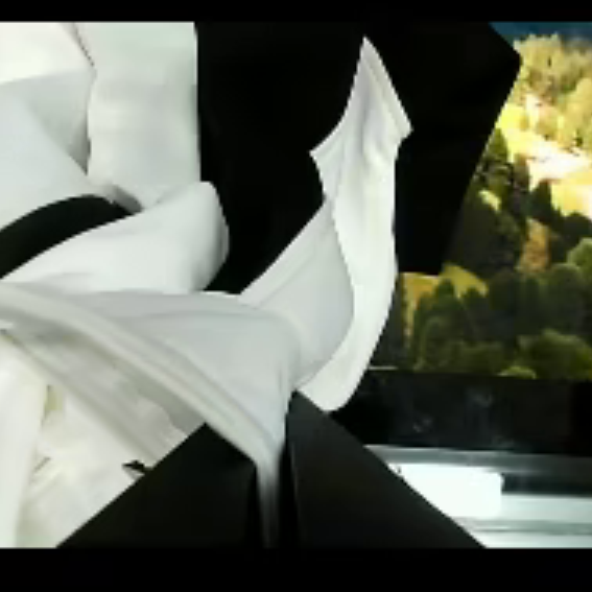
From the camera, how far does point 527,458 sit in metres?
0.39

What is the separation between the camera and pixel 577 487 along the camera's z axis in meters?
0.40

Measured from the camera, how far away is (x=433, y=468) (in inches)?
15.49

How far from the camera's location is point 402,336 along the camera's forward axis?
0.38 metres

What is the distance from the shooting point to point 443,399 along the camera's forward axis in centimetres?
38.7

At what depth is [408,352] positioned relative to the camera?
38.1 cm

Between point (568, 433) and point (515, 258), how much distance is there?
10.2cm

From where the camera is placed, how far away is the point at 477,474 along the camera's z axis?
1.297 feet

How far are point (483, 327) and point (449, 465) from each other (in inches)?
3.10

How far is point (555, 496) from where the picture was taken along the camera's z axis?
0.40m

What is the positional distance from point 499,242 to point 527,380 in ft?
0.25

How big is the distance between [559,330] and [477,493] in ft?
0.33

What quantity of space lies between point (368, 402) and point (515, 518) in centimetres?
10.9

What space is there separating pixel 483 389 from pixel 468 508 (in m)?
0.07

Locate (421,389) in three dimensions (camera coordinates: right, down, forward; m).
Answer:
(0.067, 0.050, 0.386)

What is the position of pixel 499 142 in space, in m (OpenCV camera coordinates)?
(0.098, -0.074, 0.355)

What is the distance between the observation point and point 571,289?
0.38 meters

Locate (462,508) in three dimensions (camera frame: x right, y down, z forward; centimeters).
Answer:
(9.3, 11.9, 40.1)
